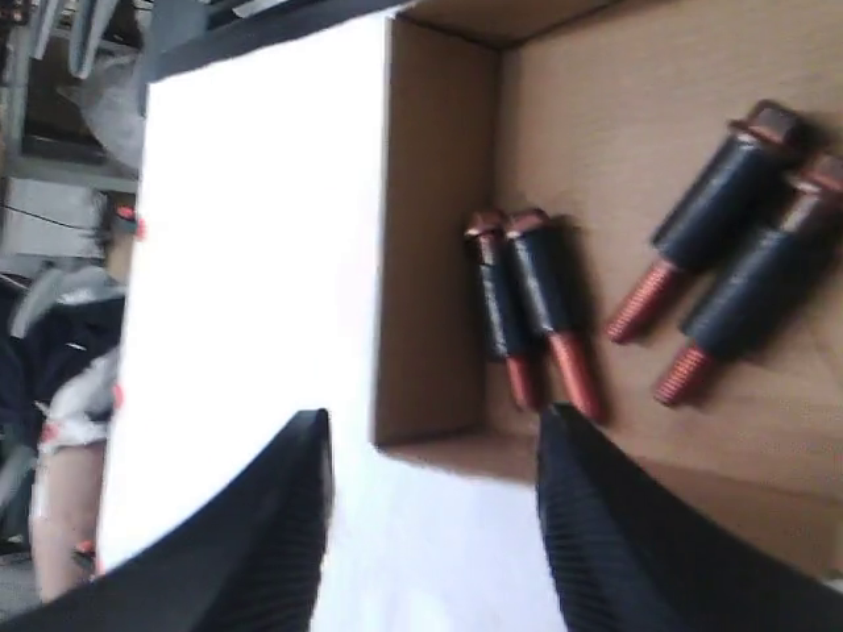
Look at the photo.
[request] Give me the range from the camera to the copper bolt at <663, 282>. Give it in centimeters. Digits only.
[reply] 19.1
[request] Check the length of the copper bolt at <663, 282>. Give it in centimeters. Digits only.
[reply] 3.0
